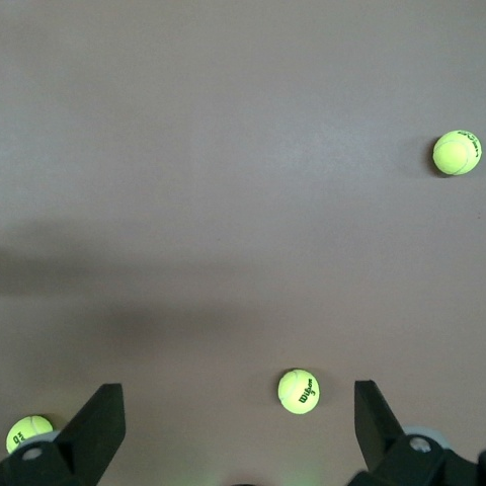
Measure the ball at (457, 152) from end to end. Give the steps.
Actual span ≈ 6.4 cm
Edge pixels: (457, 131), (457, 174)
Apparent span = 174 - 131 = 43 px
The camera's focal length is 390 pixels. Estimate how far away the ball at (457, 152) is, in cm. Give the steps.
Distance = focal length × actual span / apparent span = 390 × 6.4 / 43 = 58.0 cm
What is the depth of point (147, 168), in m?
0.631
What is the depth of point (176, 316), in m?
0.663
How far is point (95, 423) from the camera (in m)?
0.127
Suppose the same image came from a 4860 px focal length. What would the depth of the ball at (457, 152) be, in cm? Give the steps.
Distance = focal length × actual span / apparent span = 4860 × 6.4 / 43 = 723.3 cm
